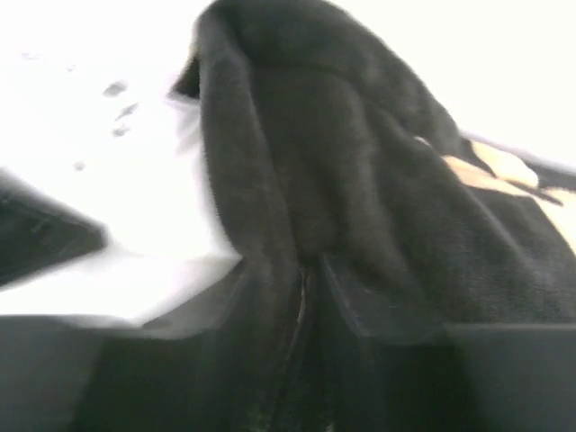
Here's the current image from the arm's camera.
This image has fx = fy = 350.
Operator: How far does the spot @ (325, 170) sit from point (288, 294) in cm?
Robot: 5
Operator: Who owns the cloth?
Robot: The photo can't tell us who owns it.
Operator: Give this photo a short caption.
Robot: Rumpled cloth on a pale surface
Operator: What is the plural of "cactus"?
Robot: The plural of "cactus" is "cacti" or "cactuses".
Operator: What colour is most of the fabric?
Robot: Black
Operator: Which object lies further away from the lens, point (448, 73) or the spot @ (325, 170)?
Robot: point (448, 73)
